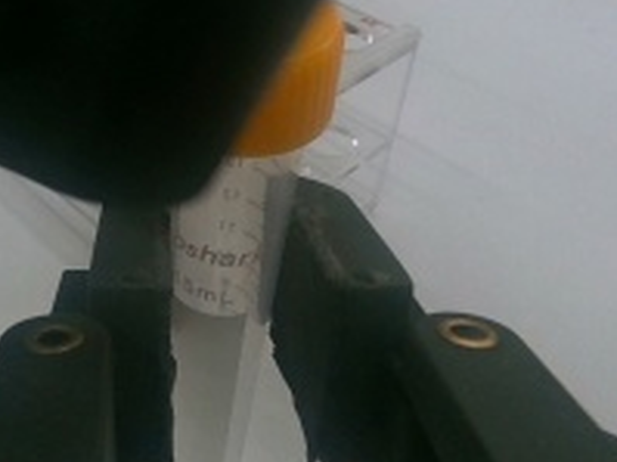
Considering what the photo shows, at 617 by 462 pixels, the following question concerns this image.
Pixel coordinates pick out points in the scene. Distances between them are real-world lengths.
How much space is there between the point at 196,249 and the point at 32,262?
15.6 centimetres

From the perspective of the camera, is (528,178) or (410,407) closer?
(410,407)

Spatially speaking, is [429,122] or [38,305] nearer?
[38,305]

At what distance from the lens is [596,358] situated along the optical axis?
22.3 cm

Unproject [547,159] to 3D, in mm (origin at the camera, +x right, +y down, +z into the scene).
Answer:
(91, -28, 289)

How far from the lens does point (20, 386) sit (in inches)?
2.42

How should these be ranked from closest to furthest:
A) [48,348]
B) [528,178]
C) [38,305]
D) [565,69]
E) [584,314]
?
[48,348] < [38,305] < [584,314] < [528,178] < [565,69]

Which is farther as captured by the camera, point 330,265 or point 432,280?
point 432,280

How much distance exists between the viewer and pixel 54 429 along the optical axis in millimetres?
57

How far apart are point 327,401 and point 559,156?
0.234 metres

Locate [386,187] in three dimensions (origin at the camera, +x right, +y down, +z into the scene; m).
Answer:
(0.028, -0.016, 0.267)

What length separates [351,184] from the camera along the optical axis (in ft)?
0.858

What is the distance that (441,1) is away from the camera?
37.5 centimetres

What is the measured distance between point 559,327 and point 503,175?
0.238 ft

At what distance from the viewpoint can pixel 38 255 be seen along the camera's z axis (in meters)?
0.221

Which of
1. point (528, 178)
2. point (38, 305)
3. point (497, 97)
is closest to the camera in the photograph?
point (38, 305)

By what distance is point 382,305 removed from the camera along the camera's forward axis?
8.1 cm

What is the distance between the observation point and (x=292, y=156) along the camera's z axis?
0.260 ft

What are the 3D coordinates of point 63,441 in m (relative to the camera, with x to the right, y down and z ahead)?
(-0.021, 0.019, 0.056)

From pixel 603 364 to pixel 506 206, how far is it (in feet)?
0.225

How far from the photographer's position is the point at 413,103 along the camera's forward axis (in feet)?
1.012

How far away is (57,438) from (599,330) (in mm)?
208
